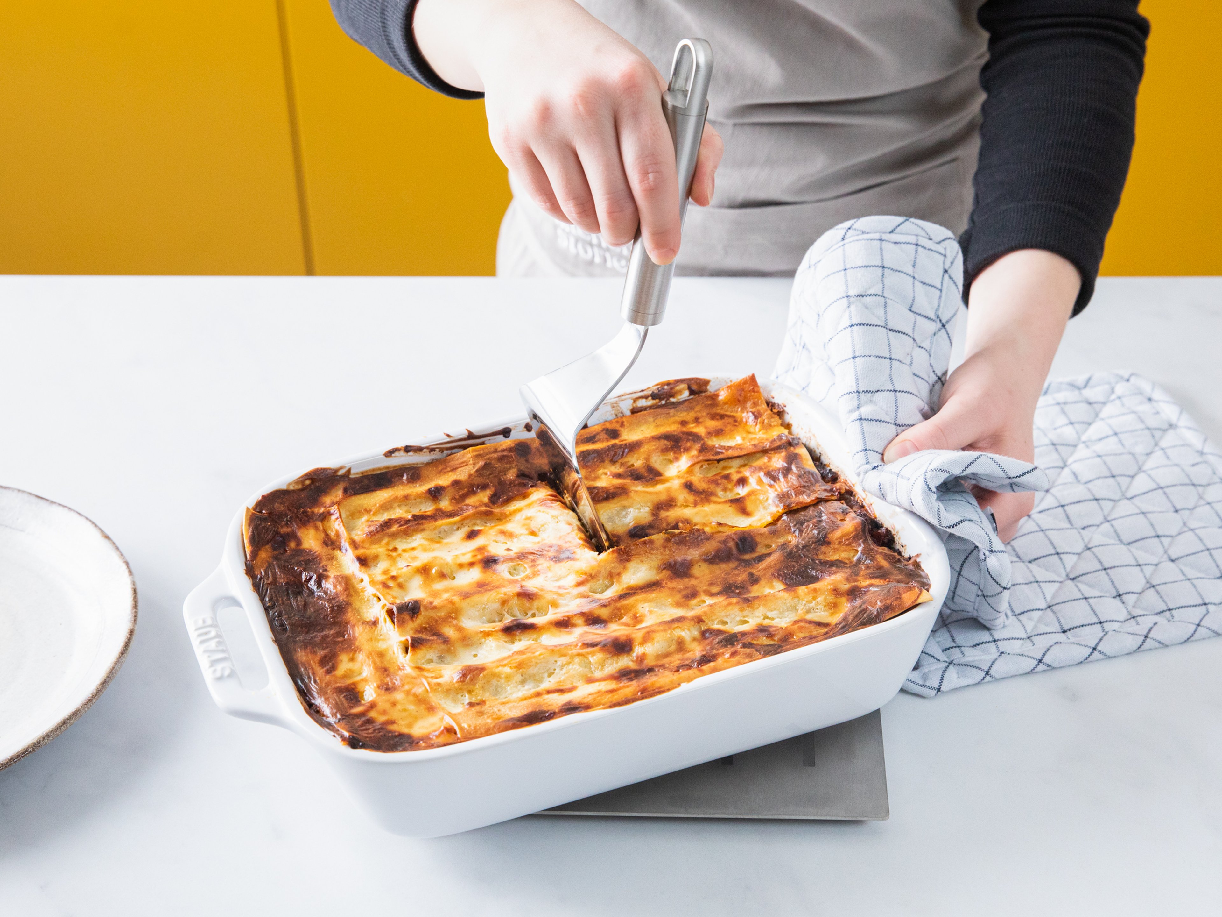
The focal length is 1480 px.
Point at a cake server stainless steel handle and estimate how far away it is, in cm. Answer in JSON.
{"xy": [686, 151], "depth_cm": 67.9}
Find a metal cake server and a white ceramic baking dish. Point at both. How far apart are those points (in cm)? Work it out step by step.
Metal cake server: at (637, 302), depth ≈ 71.1 cm
White ceramic baking dish: at (605, 731), depth ≈ 62.9 cm
Difference in the image plane ≈ 19.1 cm
Depth difference = 71.1 − 62.9 = 8.2 cm
Straight-line distance = √(difference in the image plane² + depth difference²) = √(19.1² + 8.2²) = 20.8 cm
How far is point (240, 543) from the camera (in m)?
0.702
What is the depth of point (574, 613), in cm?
69.5
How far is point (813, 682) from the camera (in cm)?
66.0
